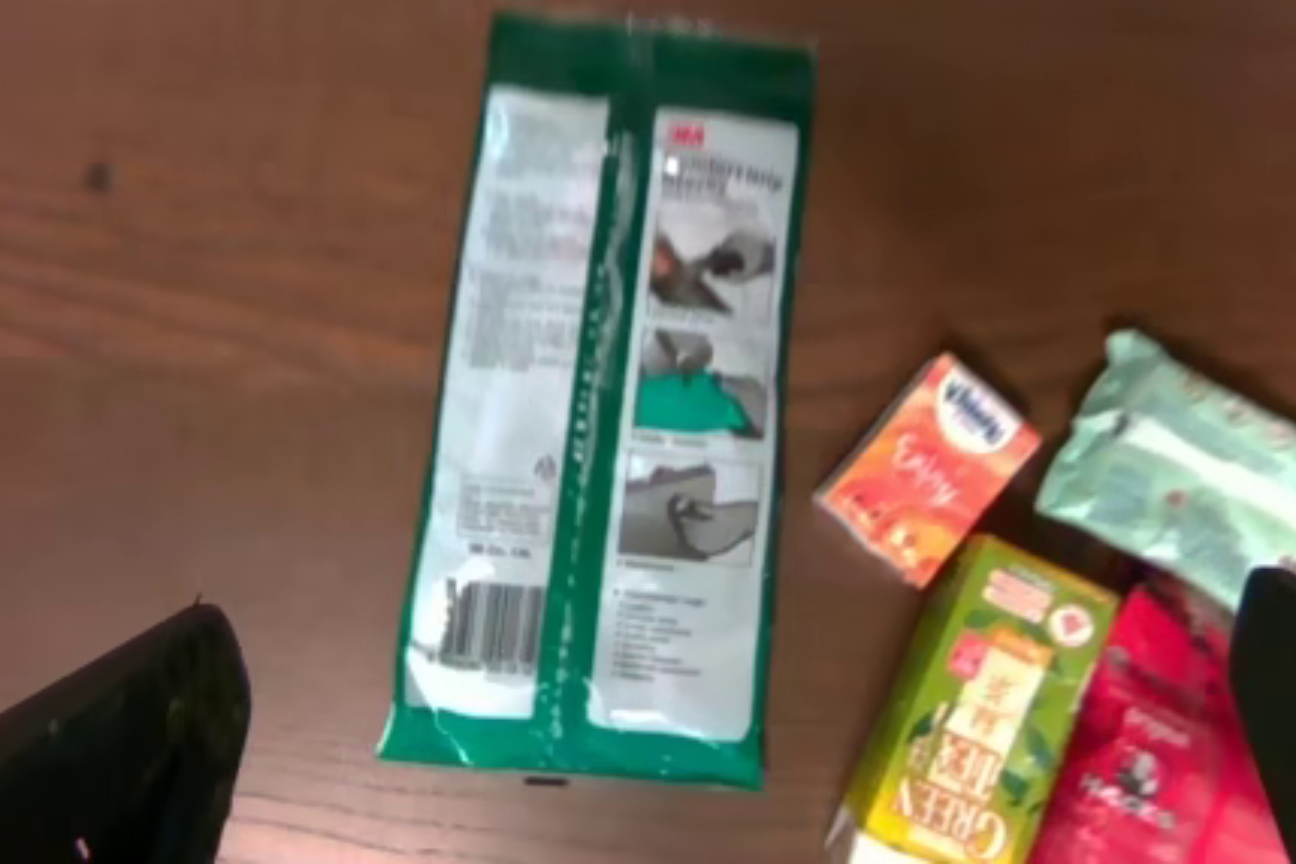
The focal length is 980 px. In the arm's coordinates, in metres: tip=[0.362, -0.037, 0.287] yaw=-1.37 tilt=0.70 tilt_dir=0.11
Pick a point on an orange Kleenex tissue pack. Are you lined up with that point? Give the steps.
Orange Kleenex tissue pack: pixel (947, 445)
Where the gripper would land if lowered straight down: (658, 606)
Gap right in the picture ≈ 0.108 m
Gap up in the picture ≈ 0.059 m
Picture right, in the arm's axes = (cos(yaw), sin(yaw)) = (cos(-1.37), sin(-1.37)) = (0.199, -0.980)
Picture up, in the arm's axes = (-sin(yaw), cos(yaw)) = (0.980, 0.199)
Move = gap right × picture right + gap up × picture up = 0.108 × (0.199, -0.980) + 0.059 × (0.980, 0.199) = (0.079, -0.094) m
Target = tip + move = (0.362, -0.037) + (0.079, -0.094) = (0.441, -0.131) m
Length of the move = √(0.079² + (-0.094)²) = 0.123 m
Lined up (within 0.02 m)? 0.123 ≥ 0.02, so no
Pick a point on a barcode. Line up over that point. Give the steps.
Barcode: pixel (490, 641)
Where the gripper would land if lowered straight down: (658, 606)
Gap right in the picture ≈ -0.061 m
Gap up in the picture ≈ -0.013 m
Picture right, in the arm's axes = (cos(yaw), sin(yaw)) = (cos(-1.37), sin(-1.37)) = (0.199, -0.980)
Picture up, in the arm's axes = (-sin(yaw), cos(yaw)) = (0.980, 0.199)
Move = gap right × picture right + gap up × picture up = -0.061 × (0.199, -0.980) + (-0.013) × (0.980, 0.199) = (-0.025, 0.057) m
Target = tip + move = (0.362, -0.037) + (-0.025, 0.057) = (0.337, 0.020) m
Length of the move = √((-0.025)² + 0.057²) = 0.062 m
Lined up before the move (within 0.02 m)? 0.062 ≥ 0.02, so no
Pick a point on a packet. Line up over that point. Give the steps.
Packet: pixel (584, 620)
Where the gripper would land if lowered straight down: (658, 606)
Gap right in the picture ≈ -0.027 m
Gap up in the picture ≈ -0.006 m
Picture right, in the arm's axes = (cos(yaw), sin(yaw)) = (cos(-1.37), sin(-1.37)) = (0.199, -0.980)
Picture up, in the arm's axes = (-sin(yaw), cos(yaw)) = (0.980, 0.199)
Move = gap right × picture right + gap up × picture up = -0.027 × (0.199, -0.980) + (-0.006) × (0.980, 0.199) = (-0.011, 0.025) m
Target = tip + move = (0.362, -0.037) + (-0.011, 0.025) = (0.351, -0.012) m
Length of the move = √((-0.011)² + 0.025²) = 0.027 m
Lined up before the move (within 0.02 m)? 0.027 ≥ 0.02, so no
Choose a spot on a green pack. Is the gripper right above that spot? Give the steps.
Green pack: pixel (959, 762)
Where the gripper would land if lowered straight down: (658, 606)
Gap right in the picture ≈ 0.107 m
Gap up in the picture ≈ -0.052 m
Picture right, in the arm's axes = (cos(yaw), sin(yaw)) = (cos(-1.37), sin(-1.37)) = (0.199, -0.980)
Picture up, in the arm's axes = (-sin(yaw), cos(yaw)) = (0.980, 0.199)
Move = gap right × picture right + gap up × picture up = 0.107 × (0.199, -0.980) + (-0.052) × (0.980, 0.199) = (-0.030, -0.115) m
Target = tip + move = (0.362, -0.037) + (-0.030, -0.115) = (0.332, -0.152) m
Length of the move = √((-0.030)² + (-0.115)²) = 0.119 m
Lined up (within 0.02 m)? 0.119 ≥ 0.02, so no
